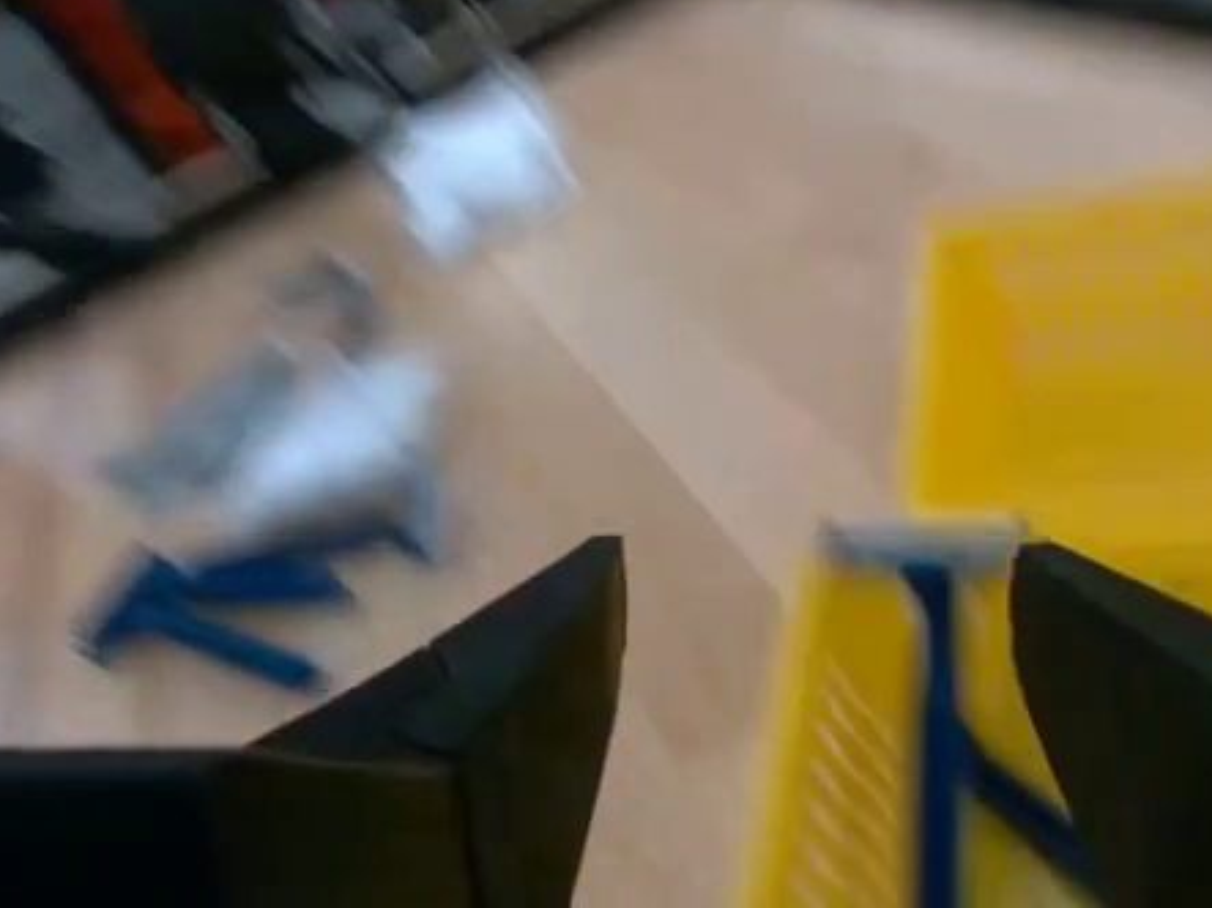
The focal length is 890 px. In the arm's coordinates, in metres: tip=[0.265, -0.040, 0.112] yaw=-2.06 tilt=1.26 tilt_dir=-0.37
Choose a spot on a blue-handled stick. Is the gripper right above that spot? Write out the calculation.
Blue-handled stick: pixel (937, 717)
Spot straight below the gripper: (955, 872)
Gap right in the picture ≈ 0.004 m
Gap up in the picture ≈ 0.025 m
Picture right, in the arm's axes = (cos(yaw), sin(yaw)) = (cos(-2.06), sin(-2.06)) = (-0.470, -0.883)
Picture up, in the arm's axes = (-sin(yaw), cos(yaw)) = (0.883, -0.470)
Move = gap right × picture right + gap up × picture up = 0.004 × (-0.470, -0.883) + 0.025 × (0.883, -0.470) = (0.020, -0.015) m
New position = tip + move = (0.265, -0.040) + (0.020, -0.015) = (0.285, -0.055) m
Length of the move = √(0.020² + (-0.015)²) = 0.025 m
Lined up (within 0.02 m)? 0.025 ≥ 0.02, so no
